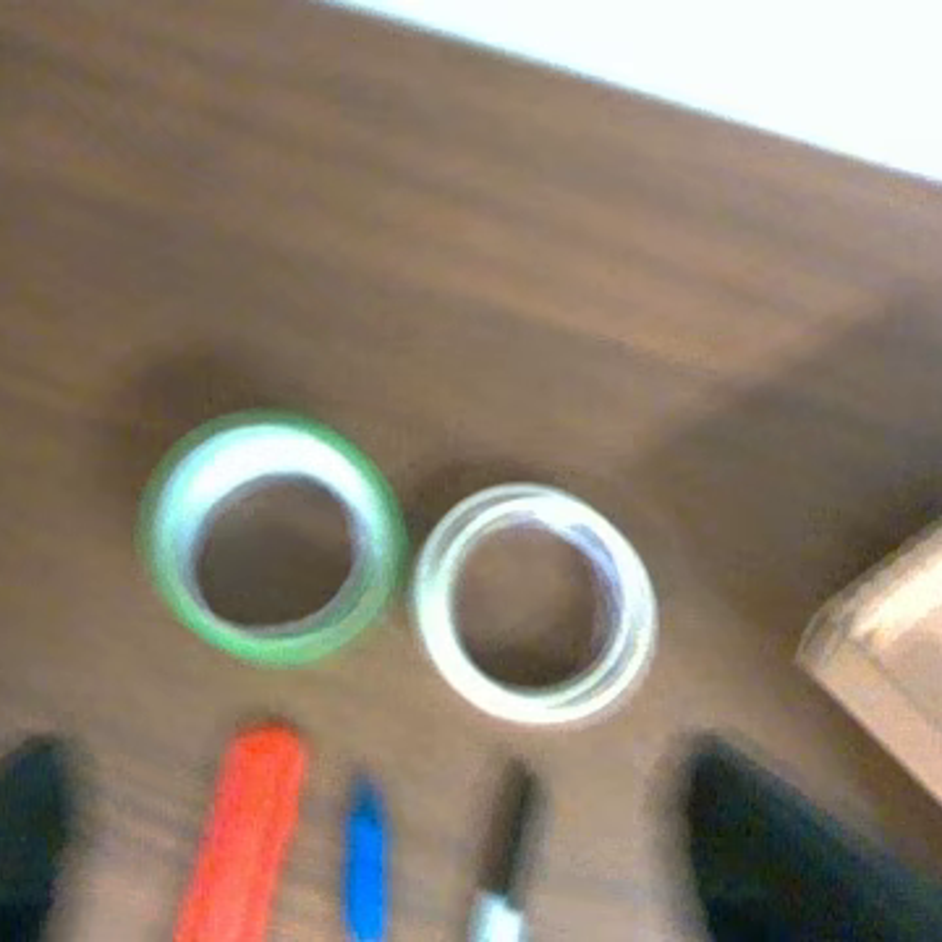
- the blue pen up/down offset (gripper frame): Down by 199 millimeters
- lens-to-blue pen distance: 336 millimeters
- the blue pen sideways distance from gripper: Left by 6 millimeters
